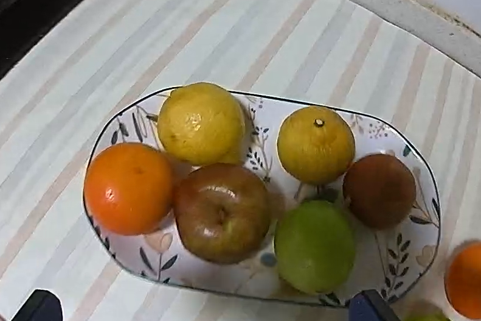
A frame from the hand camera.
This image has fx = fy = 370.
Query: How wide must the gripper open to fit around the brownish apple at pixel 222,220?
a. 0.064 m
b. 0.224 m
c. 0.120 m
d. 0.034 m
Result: a. 0.064 m
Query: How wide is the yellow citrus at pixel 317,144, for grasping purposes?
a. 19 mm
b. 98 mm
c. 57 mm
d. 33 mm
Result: c. 57 mm
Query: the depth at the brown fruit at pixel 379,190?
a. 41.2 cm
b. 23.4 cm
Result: b. 23.4 cm
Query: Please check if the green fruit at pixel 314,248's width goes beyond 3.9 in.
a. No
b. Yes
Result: a. No
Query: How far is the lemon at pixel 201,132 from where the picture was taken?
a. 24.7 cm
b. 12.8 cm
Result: a. 24.7 cm
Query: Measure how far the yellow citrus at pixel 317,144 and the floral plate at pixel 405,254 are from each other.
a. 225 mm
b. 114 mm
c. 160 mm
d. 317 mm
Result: b. 114 mm
